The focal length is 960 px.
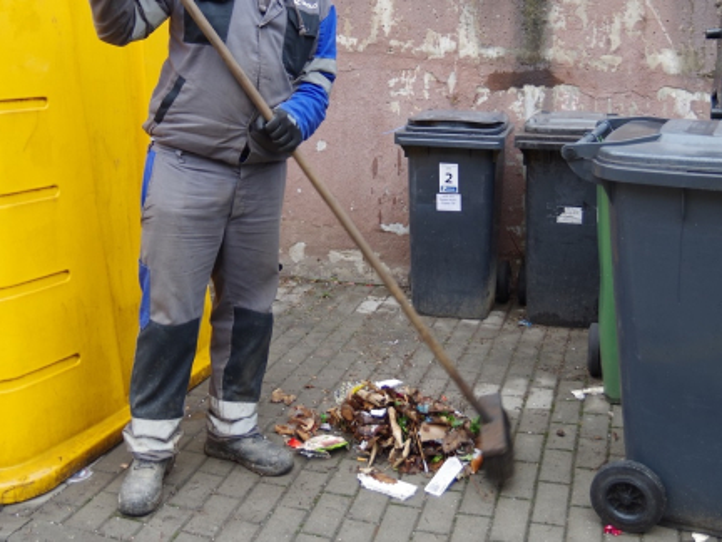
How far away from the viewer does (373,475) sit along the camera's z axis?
3677 millimetres

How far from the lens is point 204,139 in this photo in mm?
3328

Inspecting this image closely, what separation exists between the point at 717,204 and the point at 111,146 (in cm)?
228

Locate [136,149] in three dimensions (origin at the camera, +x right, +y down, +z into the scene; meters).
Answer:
(-0.92, -0.50, 3.97)

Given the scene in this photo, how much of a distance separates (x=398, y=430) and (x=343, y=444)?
23cm

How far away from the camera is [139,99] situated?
397 centimetres

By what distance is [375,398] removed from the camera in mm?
4079

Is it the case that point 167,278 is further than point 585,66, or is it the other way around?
point 585,66

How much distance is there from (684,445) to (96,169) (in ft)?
7.78

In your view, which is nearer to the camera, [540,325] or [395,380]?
[395,380]

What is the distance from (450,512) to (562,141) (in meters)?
2.51

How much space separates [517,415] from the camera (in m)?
4.27

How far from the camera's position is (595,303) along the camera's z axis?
5.42 meters

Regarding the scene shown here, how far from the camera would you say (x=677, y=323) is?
2.99 m

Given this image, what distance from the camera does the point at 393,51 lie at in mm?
6008

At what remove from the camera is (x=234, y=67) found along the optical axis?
3.14m

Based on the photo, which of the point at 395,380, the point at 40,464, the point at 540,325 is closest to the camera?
the point at 40,464

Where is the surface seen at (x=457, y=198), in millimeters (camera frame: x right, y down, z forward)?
(556, -421, 5526)

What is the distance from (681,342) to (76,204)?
2233 millimetres

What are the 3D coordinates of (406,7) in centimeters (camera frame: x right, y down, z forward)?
(29, -163, 593)

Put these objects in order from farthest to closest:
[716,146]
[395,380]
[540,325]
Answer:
[540,325] > [395,380] > [716,146]

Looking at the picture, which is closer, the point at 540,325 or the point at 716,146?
the point at 716,146

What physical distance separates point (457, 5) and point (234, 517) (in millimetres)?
3630
